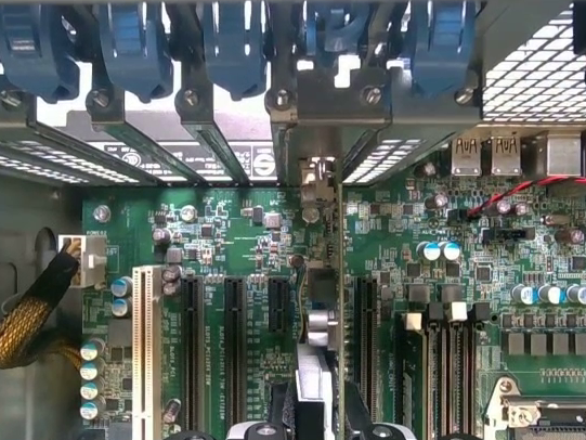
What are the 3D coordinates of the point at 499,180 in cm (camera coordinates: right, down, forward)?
(9.8, -1.9, 20.5)

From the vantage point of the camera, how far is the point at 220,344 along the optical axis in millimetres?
202

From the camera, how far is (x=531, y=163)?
192 mm

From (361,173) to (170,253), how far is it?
98 mm

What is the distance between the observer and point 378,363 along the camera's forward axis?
0.203 meters

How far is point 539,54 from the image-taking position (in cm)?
11.1

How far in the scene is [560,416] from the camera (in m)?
0.201

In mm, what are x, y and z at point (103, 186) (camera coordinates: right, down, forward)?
(-92, -16, 204)

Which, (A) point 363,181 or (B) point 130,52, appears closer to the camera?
(B) point 130,52

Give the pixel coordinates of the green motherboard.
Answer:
[228, 232]

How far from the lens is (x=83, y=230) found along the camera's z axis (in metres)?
0.203

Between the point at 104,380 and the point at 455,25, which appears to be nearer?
the point at 455,25

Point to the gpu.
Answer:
(323, 297)

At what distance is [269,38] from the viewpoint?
0.091 metres

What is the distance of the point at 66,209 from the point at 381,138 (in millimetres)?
162

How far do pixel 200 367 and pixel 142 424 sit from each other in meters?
0.035

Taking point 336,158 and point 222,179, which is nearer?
point 336,158

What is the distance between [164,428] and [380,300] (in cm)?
12.0

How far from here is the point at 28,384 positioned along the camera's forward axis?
170mm
